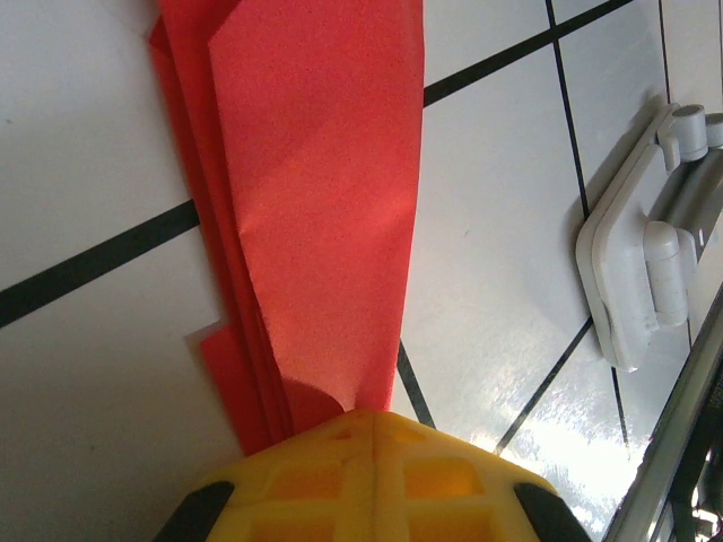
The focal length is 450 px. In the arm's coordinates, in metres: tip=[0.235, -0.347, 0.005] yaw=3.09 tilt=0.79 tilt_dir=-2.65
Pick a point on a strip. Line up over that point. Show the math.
Strip: pixel (38, 290)
Spot straight below the gripper: (358, 432)
Gap right in the image ≈ -0.055 m
Gap up in the image ≈ 0.035 m
Image right, in the arm's axes = (cos(yaw), sin(yaw)) = (cos(3.09), sin(3.09)) = (-0.999, 0.052)
Image up, in the arm's axes = (-sin(yaw), cos(yaw)) = (-0.052, -0.999)
Move = gap right · image right + gap up · image up = -0.055 · (-0.999, 0.052) + 0.035 · (-0.052, -0.999) = (0.053, -0.038) m
New position = tip + move = (0.235, -0.347) + (0.053, -0.038) = (0.288, -0.385) m
Length of the move = √(0.053² + (-0.038)²) = 0.065 m
Lined up already (within 0.02 m)? 0.065 ≥ 0.02, so no
